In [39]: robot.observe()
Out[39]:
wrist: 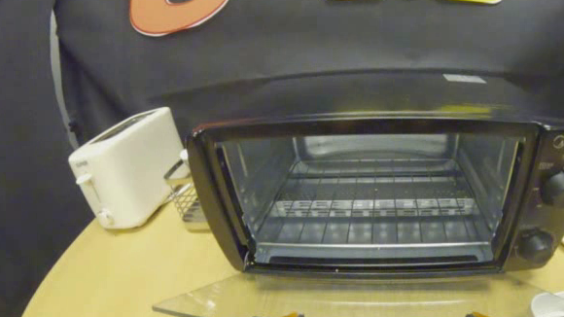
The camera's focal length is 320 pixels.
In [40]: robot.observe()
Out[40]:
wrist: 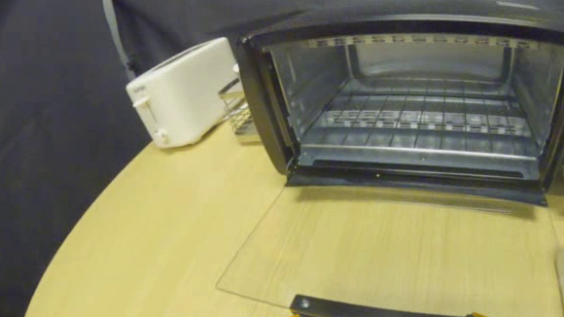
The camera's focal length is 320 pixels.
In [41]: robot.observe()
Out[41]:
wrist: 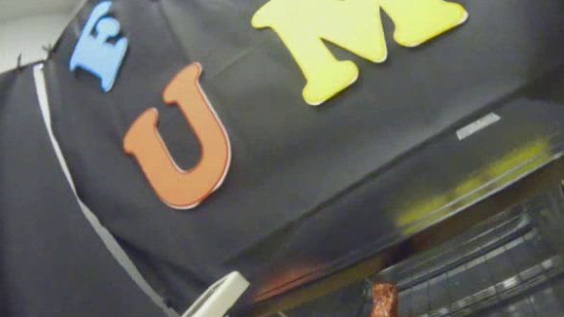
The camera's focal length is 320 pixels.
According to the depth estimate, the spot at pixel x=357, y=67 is 54 cm from the camera.
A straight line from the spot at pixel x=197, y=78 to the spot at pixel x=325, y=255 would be 58 cm long.
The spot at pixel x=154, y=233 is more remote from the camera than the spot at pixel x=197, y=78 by 12 cm.
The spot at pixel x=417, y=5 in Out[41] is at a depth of 48 cm.
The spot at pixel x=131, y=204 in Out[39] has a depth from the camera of 49 cm.
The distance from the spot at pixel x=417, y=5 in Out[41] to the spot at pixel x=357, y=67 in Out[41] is 18 cm.
